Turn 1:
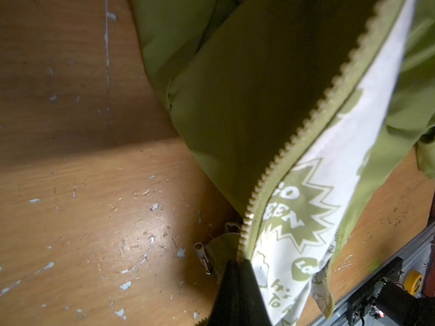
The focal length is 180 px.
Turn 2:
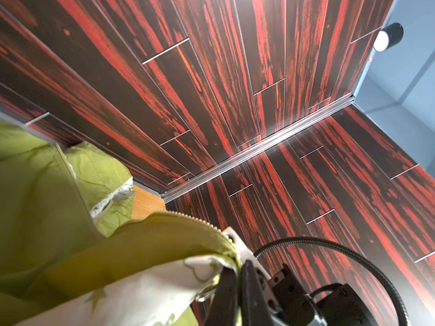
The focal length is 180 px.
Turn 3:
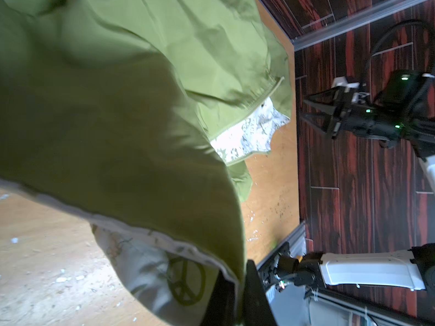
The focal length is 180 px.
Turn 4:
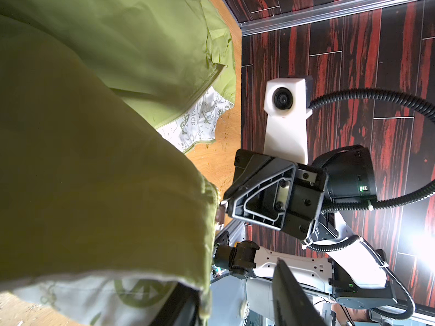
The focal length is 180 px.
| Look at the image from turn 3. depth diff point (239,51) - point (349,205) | -33.4 cm |
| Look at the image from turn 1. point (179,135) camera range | 16.1 cm |
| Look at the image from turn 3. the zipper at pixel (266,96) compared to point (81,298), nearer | point (81,298) |
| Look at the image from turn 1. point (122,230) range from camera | 15.9 cm |
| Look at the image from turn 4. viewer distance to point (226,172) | 66.6 cm |
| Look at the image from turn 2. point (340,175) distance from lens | 67.0 cm |
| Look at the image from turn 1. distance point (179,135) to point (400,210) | 49.3 cm |
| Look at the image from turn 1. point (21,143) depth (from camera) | 12.7 cm |
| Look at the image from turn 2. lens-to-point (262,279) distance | 18.0 cm |
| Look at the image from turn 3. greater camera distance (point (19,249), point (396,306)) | point (396,306) |
